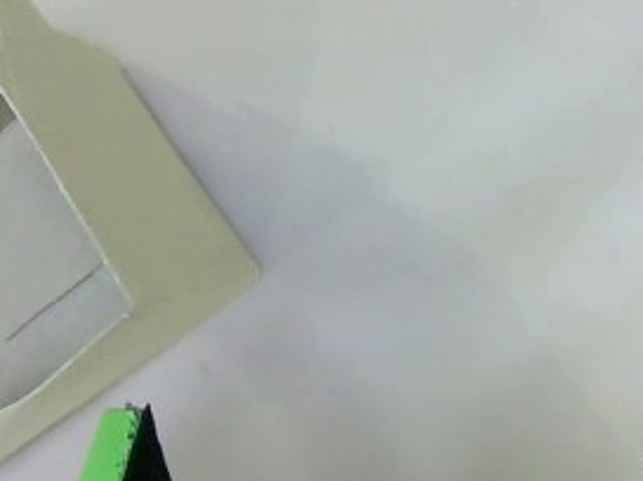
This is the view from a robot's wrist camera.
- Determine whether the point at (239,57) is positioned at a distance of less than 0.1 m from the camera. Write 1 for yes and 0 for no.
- 0
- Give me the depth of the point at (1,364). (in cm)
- Approx. 26.4 cm.
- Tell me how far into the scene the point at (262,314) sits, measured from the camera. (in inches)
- Approx. 9.8 in.
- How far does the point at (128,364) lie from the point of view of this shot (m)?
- Approx. 0.231 m.
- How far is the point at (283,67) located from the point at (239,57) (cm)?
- Approx. 1.4 cm.
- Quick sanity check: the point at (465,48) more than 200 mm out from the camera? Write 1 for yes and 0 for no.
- 1
